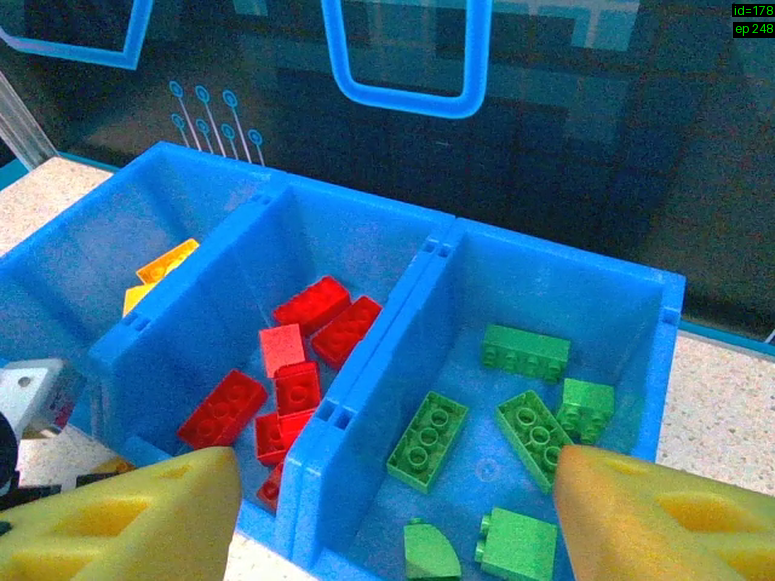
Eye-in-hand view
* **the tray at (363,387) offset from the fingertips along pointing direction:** 14.0 cm
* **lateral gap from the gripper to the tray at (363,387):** 1.6 cm left
